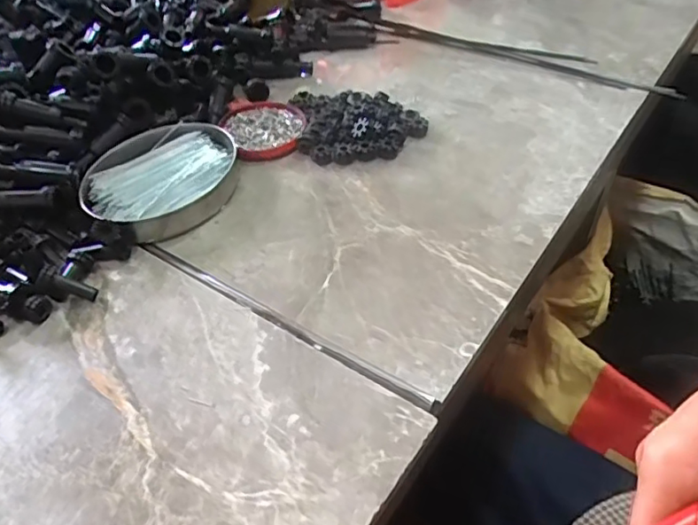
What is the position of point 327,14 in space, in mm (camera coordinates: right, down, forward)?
(-26, -294, 682)

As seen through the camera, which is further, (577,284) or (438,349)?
(577,284)

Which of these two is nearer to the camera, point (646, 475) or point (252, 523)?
point (646, 475)

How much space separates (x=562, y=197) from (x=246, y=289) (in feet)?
0.85

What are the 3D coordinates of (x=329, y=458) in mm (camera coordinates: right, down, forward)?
(-10, 107, 314)

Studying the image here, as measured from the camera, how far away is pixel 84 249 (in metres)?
0.42

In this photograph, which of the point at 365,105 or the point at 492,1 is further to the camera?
the point at 492,1

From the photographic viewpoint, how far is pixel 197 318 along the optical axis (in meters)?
0.39

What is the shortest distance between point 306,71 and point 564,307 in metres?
0.38

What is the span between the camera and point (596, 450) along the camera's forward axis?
1.829 ft

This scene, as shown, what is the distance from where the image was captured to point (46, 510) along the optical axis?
298 millimetres

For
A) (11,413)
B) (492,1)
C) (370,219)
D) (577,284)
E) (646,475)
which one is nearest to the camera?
(646,475)

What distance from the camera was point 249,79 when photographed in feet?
1.92

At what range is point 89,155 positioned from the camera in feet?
1.56

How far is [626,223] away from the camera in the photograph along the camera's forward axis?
2.691 feet

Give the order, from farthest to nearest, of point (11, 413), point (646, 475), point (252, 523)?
point (11, 413) → point (252, 523) → point (646, 475)

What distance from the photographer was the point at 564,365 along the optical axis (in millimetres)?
576

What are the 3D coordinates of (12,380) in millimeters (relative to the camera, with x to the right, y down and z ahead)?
(-210, 74, 358)

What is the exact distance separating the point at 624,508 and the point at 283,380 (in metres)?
0.32

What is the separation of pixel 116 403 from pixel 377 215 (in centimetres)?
23.1

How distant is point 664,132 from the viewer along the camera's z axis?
28.11 inches

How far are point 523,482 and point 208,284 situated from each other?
38.7 cm

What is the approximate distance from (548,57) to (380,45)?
7.24 inches
